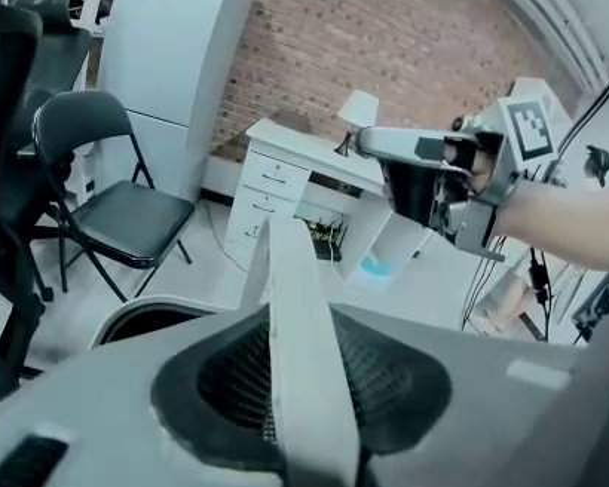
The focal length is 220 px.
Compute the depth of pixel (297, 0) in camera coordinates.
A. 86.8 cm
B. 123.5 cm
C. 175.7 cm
A

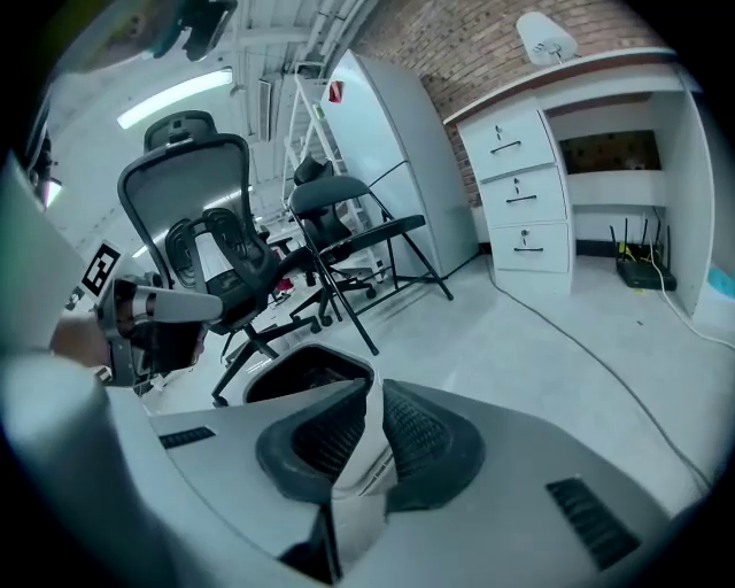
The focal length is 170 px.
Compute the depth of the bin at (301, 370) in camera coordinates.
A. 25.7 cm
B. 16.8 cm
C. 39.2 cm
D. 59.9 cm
C

